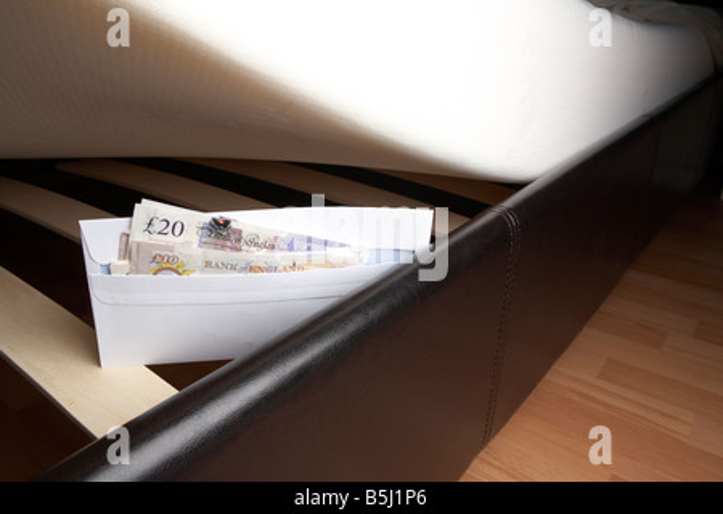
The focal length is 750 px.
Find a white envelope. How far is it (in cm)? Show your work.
Location: (232, 297)
Endpoints: (97, 326), (428, 233)
Size in the image = sqrt((428 - 97)^2 + (326 - 233)^2) = 344 px
Actual size ≈ 20.4 cm
Distance = focal length * actual size / size in the image = 750 * 20.4 / 344 = 44.5 cm
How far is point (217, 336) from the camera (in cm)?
45.4
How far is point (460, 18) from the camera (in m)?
0.472
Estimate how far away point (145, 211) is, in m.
0.467
